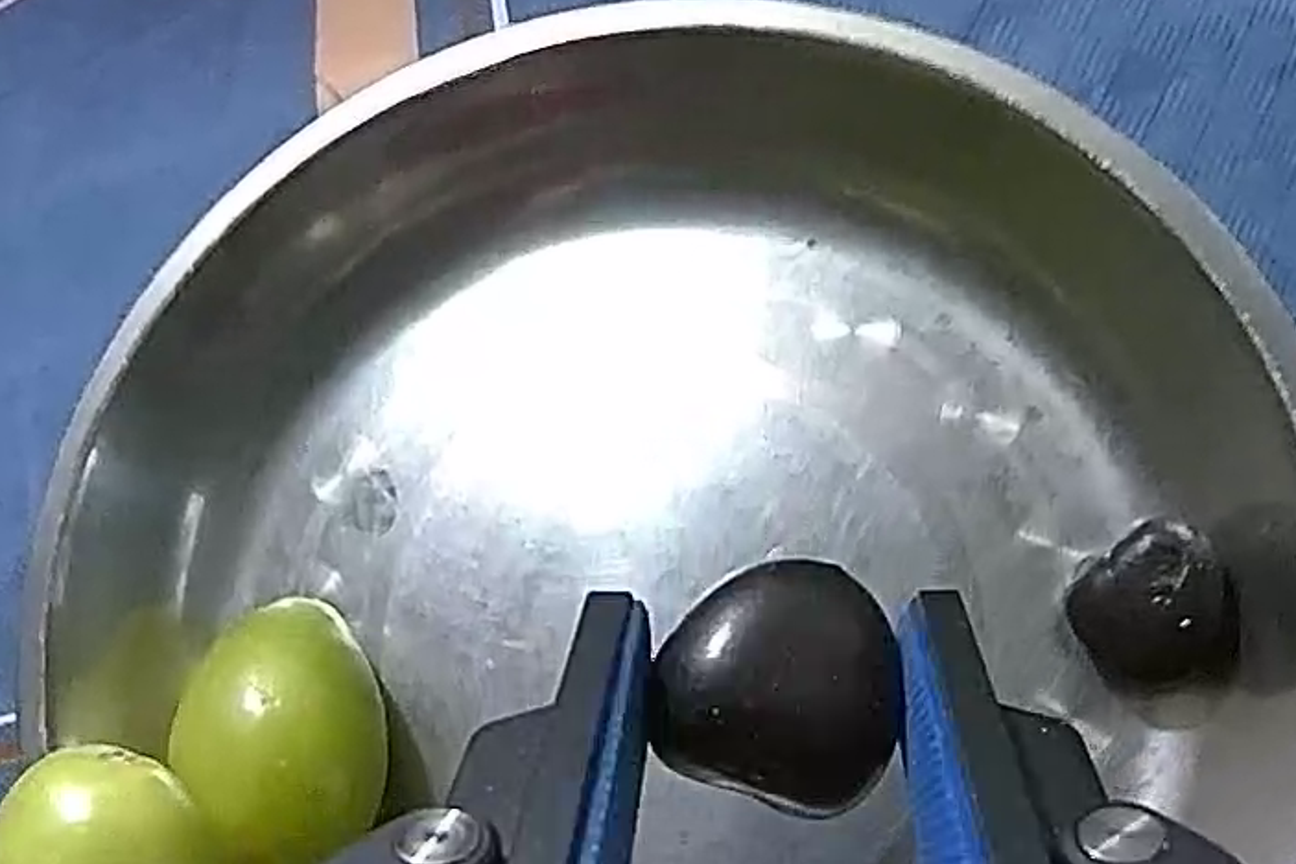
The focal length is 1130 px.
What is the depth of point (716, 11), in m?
0.210
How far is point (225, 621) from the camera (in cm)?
20.2
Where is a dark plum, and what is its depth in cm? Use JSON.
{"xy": [775, 708], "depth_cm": 11.1}
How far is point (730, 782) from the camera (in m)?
0.115
